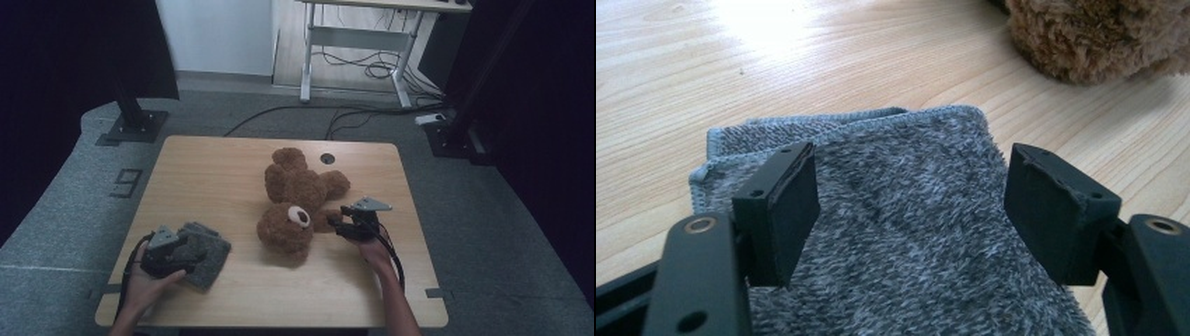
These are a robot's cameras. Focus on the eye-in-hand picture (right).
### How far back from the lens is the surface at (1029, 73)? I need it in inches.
8.9 in

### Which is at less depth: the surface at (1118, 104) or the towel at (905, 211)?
the towel at (905, 211)

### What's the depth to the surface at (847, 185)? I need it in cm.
14.1 cm

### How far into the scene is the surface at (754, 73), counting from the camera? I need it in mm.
198 mm

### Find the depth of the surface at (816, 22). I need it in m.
0.234 m

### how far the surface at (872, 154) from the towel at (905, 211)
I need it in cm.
3.0 cm

